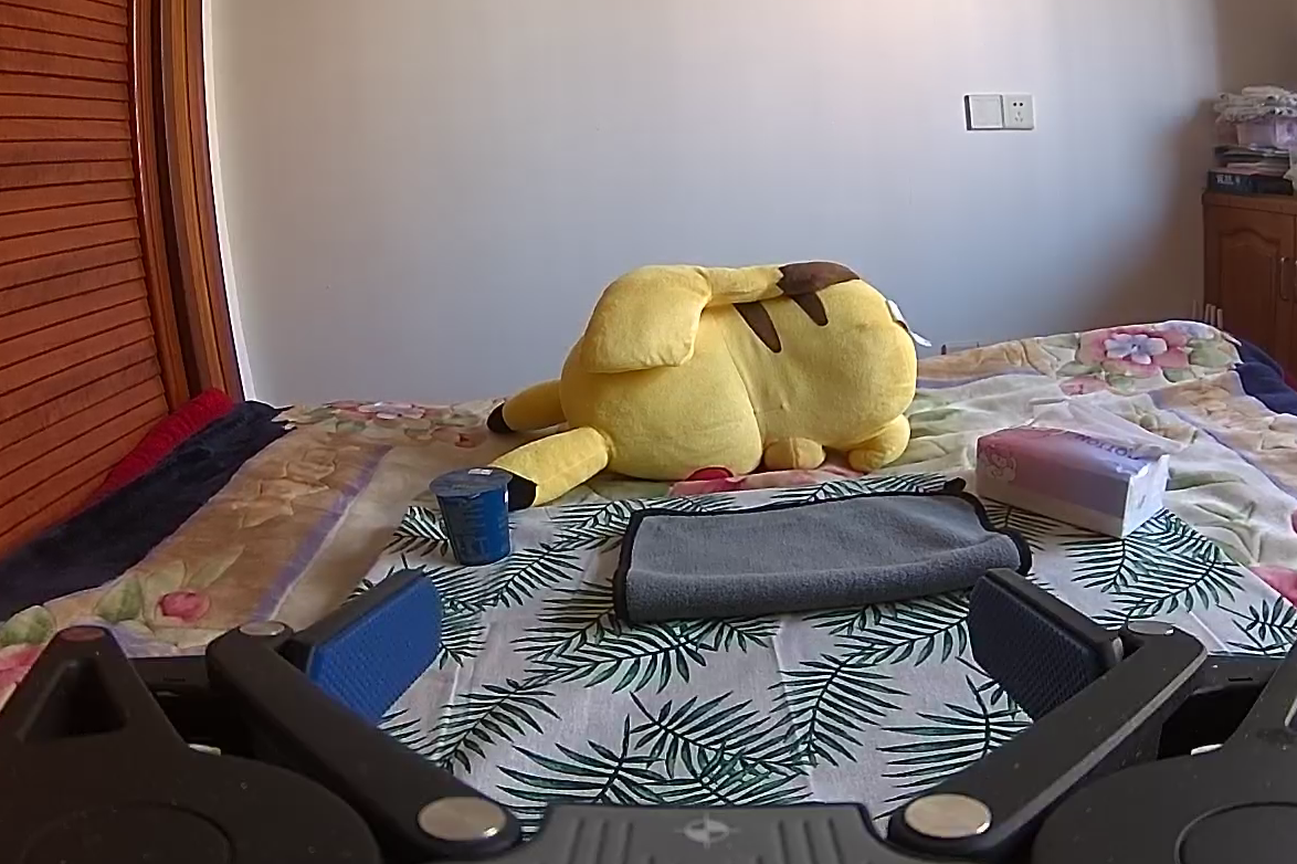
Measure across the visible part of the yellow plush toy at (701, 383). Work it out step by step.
Real size ~ 20.7 cm
Opposite edges: (690, 266), (709, 467)
Size in the image = sqrt((709 - 690)**2 + (467 - 266)**2) = 202 px
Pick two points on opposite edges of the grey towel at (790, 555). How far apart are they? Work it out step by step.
Real size ~ 28.7 cm
Opposite edges: (616, 569), (1020, 538)
Size in the image = sqrt((1020 - 616)**2 + (569 - 538)**2) = 405 px
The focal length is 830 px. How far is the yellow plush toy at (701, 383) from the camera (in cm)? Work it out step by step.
Depth = focal length * real size / size in the image = 830 * 20.7 / 202 = 85.1 cm
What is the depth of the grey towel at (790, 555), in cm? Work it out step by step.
Depth = focal length * real size / size in the image = 830 * 28.7 / 405 = 58.8 cm
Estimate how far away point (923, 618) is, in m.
0.503
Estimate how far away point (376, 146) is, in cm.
171.8
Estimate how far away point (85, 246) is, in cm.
69.2
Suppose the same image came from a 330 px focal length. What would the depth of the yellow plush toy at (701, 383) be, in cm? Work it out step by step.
Depth = focal length * real size / size in the image = 330 * 20.7 / 202 = 33.8 cm
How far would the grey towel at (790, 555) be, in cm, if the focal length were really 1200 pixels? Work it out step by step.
Depth = focal length * real size / size in the image = 1200 * 28.7 / 405 = 85.0 cm
